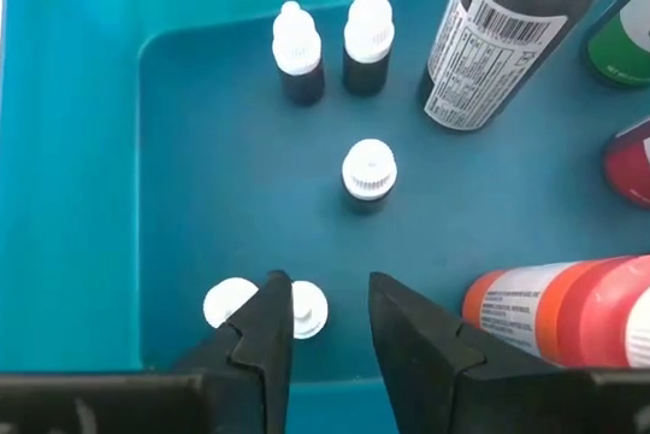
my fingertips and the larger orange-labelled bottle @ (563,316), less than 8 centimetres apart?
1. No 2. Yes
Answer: 2. Yes
